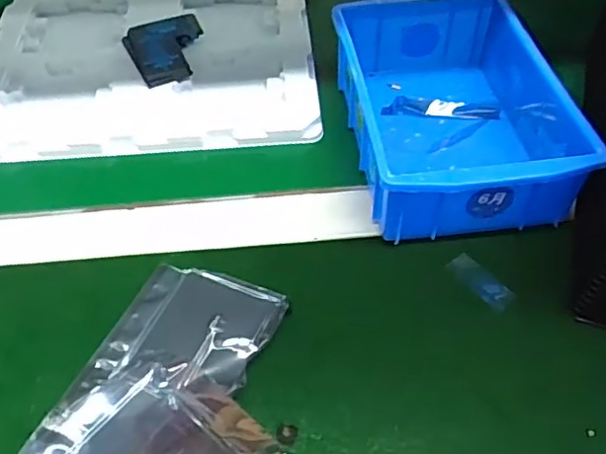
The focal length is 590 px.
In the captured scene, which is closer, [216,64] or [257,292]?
[257,292]

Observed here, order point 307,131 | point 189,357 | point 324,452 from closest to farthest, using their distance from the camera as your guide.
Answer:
point 324,452, point 189,357, point 307,131

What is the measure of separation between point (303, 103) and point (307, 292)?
169mm

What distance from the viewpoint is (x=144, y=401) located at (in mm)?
312

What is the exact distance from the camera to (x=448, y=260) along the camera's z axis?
37.5 cm

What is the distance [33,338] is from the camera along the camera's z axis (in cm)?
34.5

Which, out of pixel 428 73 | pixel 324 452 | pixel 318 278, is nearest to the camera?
pixel 324 452

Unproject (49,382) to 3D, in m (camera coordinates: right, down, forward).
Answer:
(-0.140, 0.086, 0.327)

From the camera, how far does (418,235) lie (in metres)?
0.38

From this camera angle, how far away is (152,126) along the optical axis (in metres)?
0.46

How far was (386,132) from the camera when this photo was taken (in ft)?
1.47

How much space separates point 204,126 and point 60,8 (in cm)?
24.2

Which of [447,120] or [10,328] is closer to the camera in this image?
[10,328]

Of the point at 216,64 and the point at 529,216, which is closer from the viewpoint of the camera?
the point at 529,216

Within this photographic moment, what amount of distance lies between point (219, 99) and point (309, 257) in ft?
0.57

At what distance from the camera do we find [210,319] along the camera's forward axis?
0.35 metres

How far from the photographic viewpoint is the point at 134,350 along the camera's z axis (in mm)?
335

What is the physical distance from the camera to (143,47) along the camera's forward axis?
1.624 ft

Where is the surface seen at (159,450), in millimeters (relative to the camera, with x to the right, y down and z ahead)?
(-72, 113, 298)

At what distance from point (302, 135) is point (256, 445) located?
0.24m

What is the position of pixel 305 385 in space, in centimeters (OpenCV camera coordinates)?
(0.2, 8.7, 32.5)

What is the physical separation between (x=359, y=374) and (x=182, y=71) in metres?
0.29

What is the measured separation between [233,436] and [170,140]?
23.3 centimetres
